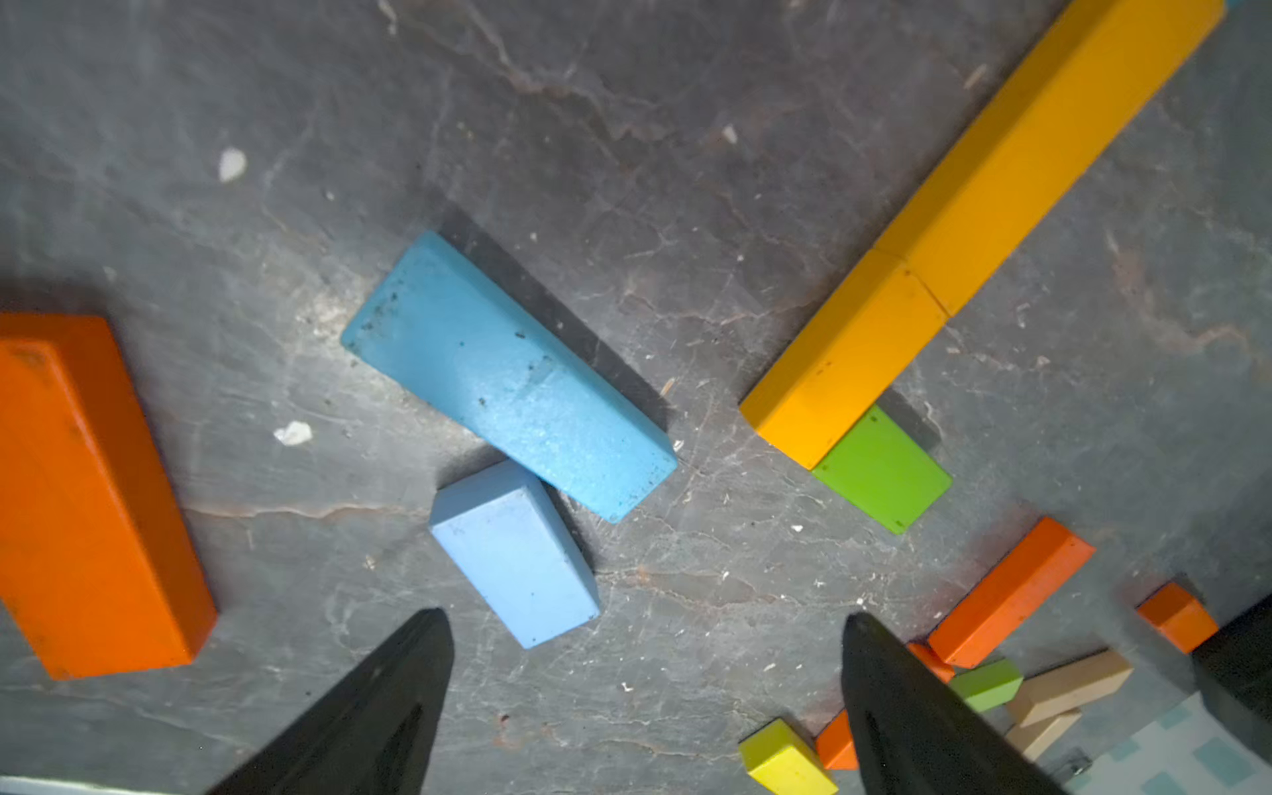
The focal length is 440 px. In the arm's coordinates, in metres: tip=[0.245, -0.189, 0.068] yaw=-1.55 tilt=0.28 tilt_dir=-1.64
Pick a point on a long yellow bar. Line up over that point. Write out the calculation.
Long yellow bar: pixel (1115, 48)
Spot straight below the gripper: (602, 500)
Offset right in the image: about 0.132 m
Offset up in the image: about 0.106 m
Image right, in the arm's axes = (cos(yaw), sin(yaw)) = (cos(-1.55), sin(-1.55)) = (0.021, -1.000)
Image up, in the arm's axes = (-sin(yaw), cos(yaw)) = (1.000, 0.021)
Move = offset right * image right + offset up * image up = 0.132 * (0.021, -1.000) + 0.106 * (1.000, 0.021) = (0.109, -0.130) m
New position = tip + move = (0.245, -0.189) + (0.109, -0.130) = (0.354, -0.319) m
Length of the move = sqrt(0.109^2 + (-0.130)^2) = 0.170 m
Lined up before the move (within 0.02 m)? 0.170 >= 0.02, so no
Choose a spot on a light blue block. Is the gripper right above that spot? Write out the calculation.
Light blue block: pixel (439, 329)
Spot straight below the gripper: (602, 500)
Offset right in the image: about -0.034 m
Offset up in the image: about 0.054 m
Image right, in the arm's axes = (cos(yaw), sin(yaw)) = (cos(-1.55), sin(-1.55)) = (0.021, -1.000)
Image up, in the arm's axes = (-sin(yaw), cos(yaw)) = (1.000, 0.021)
Move = offset right * image right + offset up * image up = -0.034 * (0.021, -1.000) + 0.054 * (1.000, 0.021) = (0.053, 0.035) m
New position = tip + move = (0.245, -0.189) + (0.053, 0.035) = (0.298, -0.154) m
Length of the move = sqrt(0.053^2 + 0.035^2) = 0.064 m
Lined up (within 0.02 m)? 0.064 >= 0.02, so no
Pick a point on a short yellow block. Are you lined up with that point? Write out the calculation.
Short yellow block: pixel (779, 760)
Spot straight below the gripper: (602, 500)
Offset right in the image: about 0.086 m
Offset up in the image: about -0.190 m
Image right, in the arm's axes = (cos(yaw), sin(yaw)) = (cos(-1.55), sin(-1.55)) = (0.021, -1.000)
Image up, in the arm's axes = (-sin(yaw), cos(yaw)) = (1.000, 0.021)
Move = offset right * image right + offset up * image up = 0.086 * (0.021, -1.000) + (-0.190) * (1.000, 0.021) = (-0.188, -0.090) m
New position = tip + move = (0.245, -0.189) + (-0.188, -0.090) = (0.057, -0.279) m
Length of the move = sqrt((-0.188)^2 + (-0.090)^2) = 0.208 m
Lined up (within 0.02 m)? 0.208 >= 0.02, so no
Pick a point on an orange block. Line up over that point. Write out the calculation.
Orange block: pixel (1049, 556)
Spot straight below the gripper: (602, 500)
Offset right in the image: about 0.217 m
Offset up in the image: about -0.084 m
Image right, in the arm's axes = (cos(yaw), sin(yaw)) = (cos(-1.55), sin(-1.55)) = (0.021, -1.000)
Image up, in the arm's axes = (-sin(yaw), cos(yaw)) = (1.000, 0.021)
Move = offset right * image right + offset up * image up = 0.217 * (0.021, -1.000) + (-0.084) * (1.000, 0.021) = (-0.079, -0.219) m
New position = tip + move = (0.245, -0.189) + (-0.079, -0.219) = (0.166, -0.408) m
Length of the move = sqrt((-0.079)^2 + (-0.219)^2) = 0.233 m
Lined up before the move (within 0.02 m)? 0.233 >= 0.02, so no
